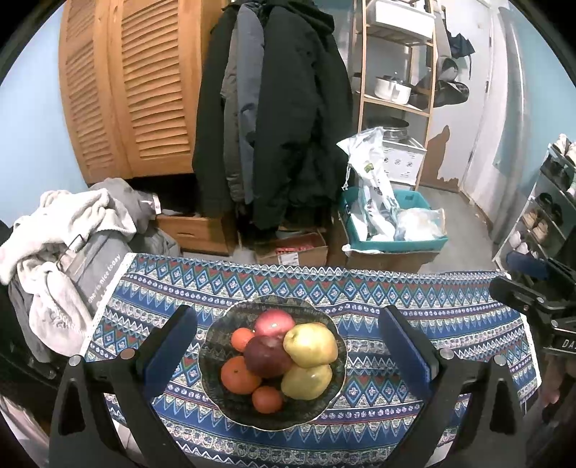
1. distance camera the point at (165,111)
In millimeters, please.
About 542 millimeters
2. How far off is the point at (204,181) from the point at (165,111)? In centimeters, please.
About 28.9 centimeters
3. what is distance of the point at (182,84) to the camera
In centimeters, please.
About 48.0 centimeters
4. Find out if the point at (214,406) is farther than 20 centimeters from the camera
Yes
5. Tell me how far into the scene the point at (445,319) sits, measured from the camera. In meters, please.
About 0.393 meters
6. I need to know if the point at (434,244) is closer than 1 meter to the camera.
Yes
